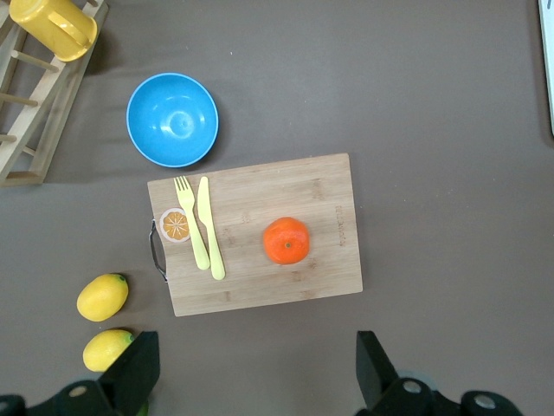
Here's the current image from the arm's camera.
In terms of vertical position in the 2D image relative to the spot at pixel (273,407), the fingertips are further up.
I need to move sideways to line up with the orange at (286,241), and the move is 1.9cm to the right.
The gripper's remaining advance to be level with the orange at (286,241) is 33.4cm.
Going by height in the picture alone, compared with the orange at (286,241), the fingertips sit lower.
